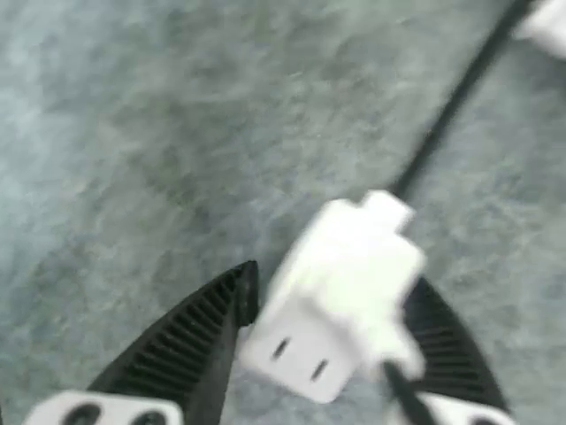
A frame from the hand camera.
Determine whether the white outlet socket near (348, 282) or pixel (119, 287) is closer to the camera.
white outlet socket near (348, 282)
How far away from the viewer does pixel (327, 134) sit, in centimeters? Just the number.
11.3
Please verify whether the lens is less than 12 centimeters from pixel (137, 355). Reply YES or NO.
YES
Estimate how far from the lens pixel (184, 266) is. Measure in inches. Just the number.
4.9
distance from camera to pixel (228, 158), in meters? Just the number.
0.116
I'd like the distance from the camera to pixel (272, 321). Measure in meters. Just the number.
0.102
